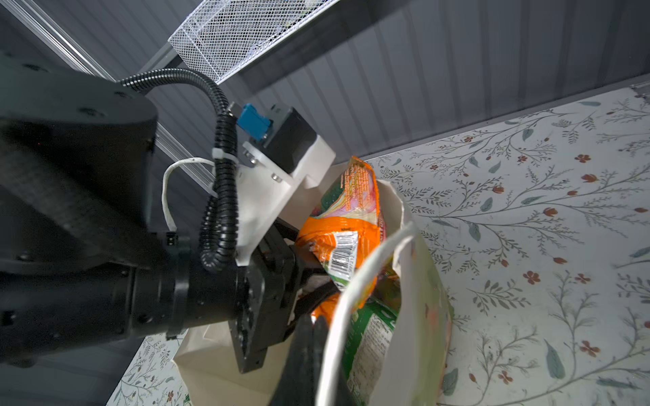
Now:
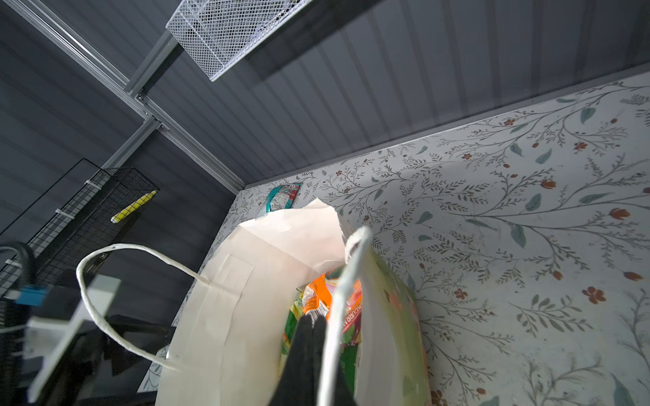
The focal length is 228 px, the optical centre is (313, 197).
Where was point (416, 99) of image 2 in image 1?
[392, 118]
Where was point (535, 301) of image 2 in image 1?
[487, 286]
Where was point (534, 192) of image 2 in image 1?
[487, 196]
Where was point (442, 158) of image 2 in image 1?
[413, 169]
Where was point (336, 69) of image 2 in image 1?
[321, 88]
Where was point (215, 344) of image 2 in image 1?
hidden
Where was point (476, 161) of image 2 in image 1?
[441, 171]
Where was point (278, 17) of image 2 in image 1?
[272, 39]
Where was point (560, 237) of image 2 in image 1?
[507, 232]
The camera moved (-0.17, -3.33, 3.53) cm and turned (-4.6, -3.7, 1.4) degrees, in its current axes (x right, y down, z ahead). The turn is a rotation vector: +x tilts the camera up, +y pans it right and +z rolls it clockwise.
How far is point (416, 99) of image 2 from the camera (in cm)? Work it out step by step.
In image 1: (392, 118)
Lens distortion: small
Corrected for the turn = (392, 118) rotated by (4.6, 3.7, -1.4) degrees = (410, 92)
Disparity in y = 92 - 99 = -7 px, too small to triangulate
Depth ≈ 51.5 cm
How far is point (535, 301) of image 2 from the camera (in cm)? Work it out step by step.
In image 1: (487, 286)
Lens distortion: small
Corrected for the turn = (487, 286) rotated by (4.6, 3.7, -1.4) degrees = (508, 265)
Disparity in y = 265 - 301 = -36 px
Pixels from centre = 265 - 197 = 68 px
Depth = (focal length × move down - pixels from centre × move ahead) / disparity = (228 × (-3.33) - 68 × 3.53) / (-36) = (-759.24 - 240.04) / (-36) = -999.28 / (-36) = 27.8 cm
